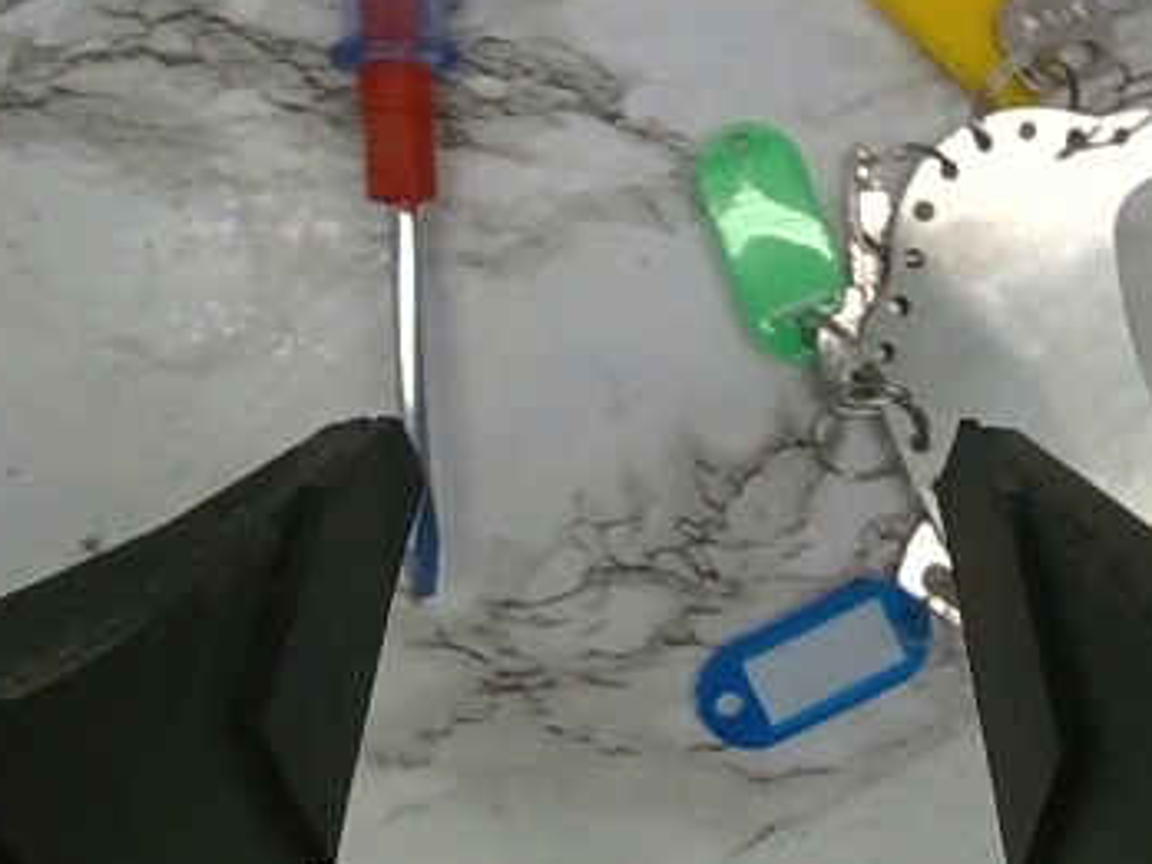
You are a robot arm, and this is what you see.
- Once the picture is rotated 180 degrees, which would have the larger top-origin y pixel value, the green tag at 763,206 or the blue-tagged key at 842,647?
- The green tag.
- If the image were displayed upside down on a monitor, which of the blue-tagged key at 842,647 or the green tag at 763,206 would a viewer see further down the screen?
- The green tag.
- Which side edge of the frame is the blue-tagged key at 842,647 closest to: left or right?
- Right.
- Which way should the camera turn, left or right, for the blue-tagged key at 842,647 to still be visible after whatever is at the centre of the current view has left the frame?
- Right.
